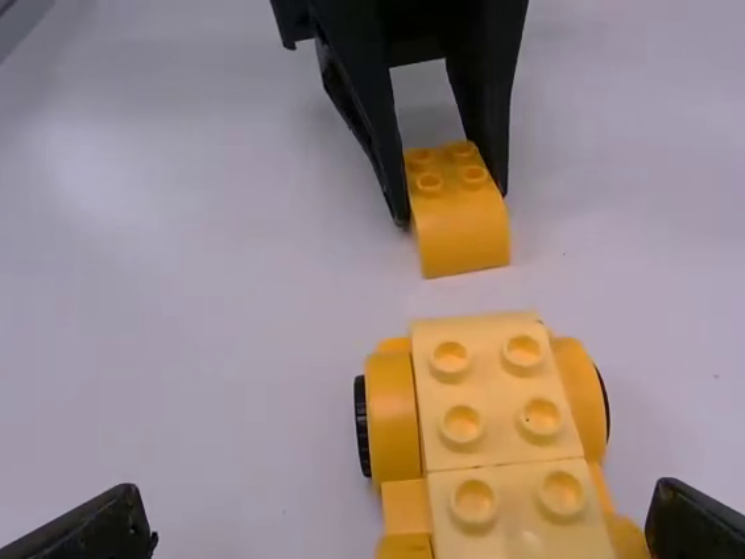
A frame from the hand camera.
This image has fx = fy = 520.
### Checking alignment with the yellow block located at (459, 210): does the arm go left or right?
right

### How far would my fingertips travel in a straight line to get to the dark wheel located at (361, 434)?
2.9 cm

### gripper pushed 5 cm where it points... still short of the yellow block located at (459, 210)? Answer yes or no.
yes

